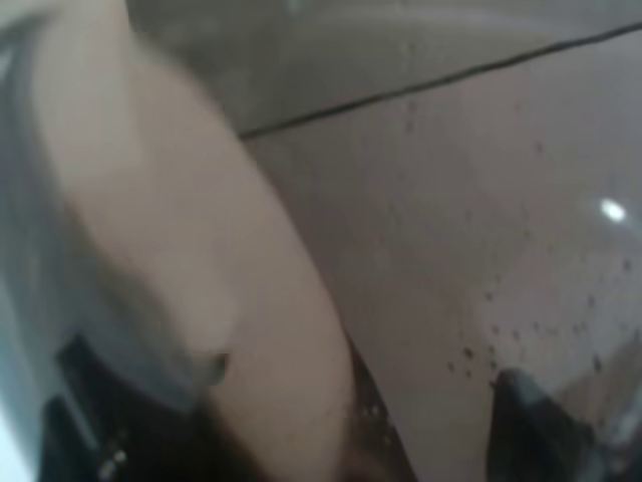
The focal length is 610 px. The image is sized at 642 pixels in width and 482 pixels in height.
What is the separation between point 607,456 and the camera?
0.292 feet

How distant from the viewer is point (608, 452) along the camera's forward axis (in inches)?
3.57

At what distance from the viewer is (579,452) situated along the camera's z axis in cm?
9.5

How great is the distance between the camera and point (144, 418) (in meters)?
0.107
